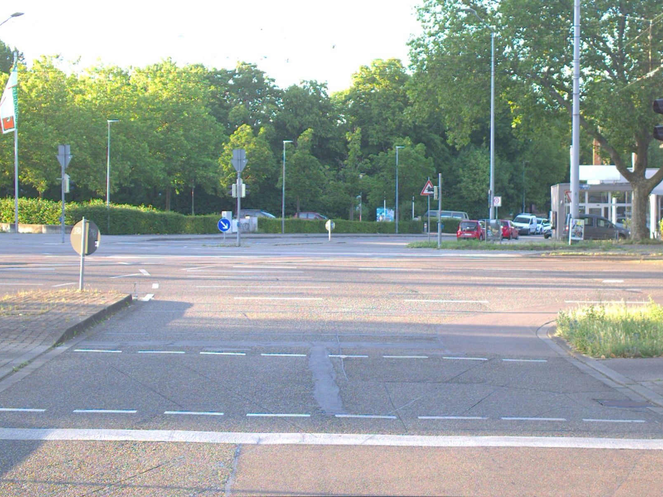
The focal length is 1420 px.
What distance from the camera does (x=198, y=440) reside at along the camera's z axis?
33.2ft

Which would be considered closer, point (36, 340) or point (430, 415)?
point (430, 415)

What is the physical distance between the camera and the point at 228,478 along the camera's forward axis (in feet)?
28.5

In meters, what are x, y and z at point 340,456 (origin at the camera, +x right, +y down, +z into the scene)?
(0.06, 1.39, 9.58)

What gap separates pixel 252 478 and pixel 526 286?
20.9 meters

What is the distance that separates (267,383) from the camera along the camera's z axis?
13.6m

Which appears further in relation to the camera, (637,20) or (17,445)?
(637,20)

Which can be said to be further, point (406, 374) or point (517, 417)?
point (406, 374)

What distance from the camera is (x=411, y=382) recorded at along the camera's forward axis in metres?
14.0

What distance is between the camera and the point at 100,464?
9.09 m

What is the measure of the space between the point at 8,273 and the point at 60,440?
2085cm

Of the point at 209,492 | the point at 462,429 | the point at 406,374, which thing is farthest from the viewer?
the point at 406,374

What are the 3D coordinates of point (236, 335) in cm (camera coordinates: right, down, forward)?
(-122, 111, 1817)

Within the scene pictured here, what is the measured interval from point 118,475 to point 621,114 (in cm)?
5639

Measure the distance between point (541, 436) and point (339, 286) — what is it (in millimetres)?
17780

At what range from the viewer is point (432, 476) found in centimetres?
883

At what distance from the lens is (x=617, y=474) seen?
9.04m

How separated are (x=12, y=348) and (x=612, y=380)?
6.60 meters

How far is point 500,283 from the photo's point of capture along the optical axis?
98.4ft

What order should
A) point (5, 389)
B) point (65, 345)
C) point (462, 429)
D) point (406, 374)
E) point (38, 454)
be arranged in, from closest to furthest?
point (38, 454) < point (462, 429) < point (5, 389) < point (406, 374) < point (65, 345)

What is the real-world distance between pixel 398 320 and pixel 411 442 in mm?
10923

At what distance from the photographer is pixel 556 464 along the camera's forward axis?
937 cm

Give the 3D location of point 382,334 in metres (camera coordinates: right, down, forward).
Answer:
(0.67, 1.14, 18.90)
